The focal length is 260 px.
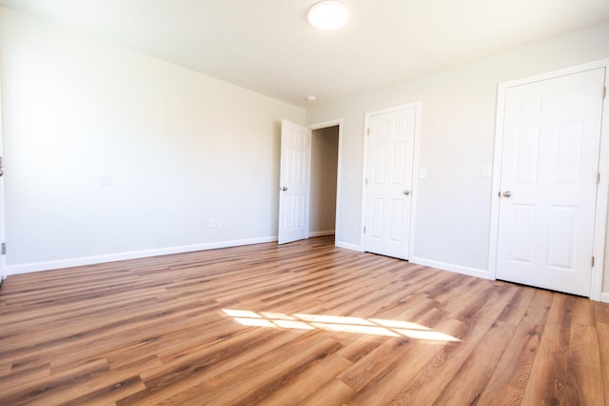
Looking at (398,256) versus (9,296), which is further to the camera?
(398,256)

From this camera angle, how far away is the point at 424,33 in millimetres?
2521

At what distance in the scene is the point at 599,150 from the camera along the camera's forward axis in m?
2.29

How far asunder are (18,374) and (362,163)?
12.7 feet

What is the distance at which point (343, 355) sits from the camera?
1.45 meters

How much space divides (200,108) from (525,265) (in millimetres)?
4326

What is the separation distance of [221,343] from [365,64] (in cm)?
322

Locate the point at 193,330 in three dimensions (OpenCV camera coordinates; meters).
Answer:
(-0.70, 0.80, 1.66)

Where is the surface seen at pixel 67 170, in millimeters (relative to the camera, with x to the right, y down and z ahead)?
(-2485, -344, 2742)

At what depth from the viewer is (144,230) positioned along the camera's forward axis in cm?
329

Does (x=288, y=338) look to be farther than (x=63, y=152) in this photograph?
No

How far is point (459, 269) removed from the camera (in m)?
3.07

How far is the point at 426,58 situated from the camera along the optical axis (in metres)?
2.97

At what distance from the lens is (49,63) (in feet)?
8.61

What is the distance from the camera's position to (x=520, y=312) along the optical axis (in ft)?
6.73

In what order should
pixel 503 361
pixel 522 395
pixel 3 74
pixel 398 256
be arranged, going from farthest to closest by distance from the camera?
pixel 398 256 > pixel 3 74 > pixel 503 361 > pixel 522 395

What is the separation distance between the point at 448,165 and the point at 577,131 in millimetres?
1093

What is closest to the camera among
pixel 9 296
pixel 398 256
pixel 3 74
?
pixel 9 296

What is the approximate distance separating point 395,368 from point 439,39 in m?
2.91

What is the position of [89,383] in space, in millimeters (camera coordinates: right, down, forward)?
(-963, 809, 1176)

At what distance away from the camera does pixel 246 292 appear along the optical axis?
230 cm

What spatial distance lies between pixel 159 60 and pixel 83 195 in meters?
1.85

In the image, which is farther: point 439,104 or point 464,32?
point 439,104
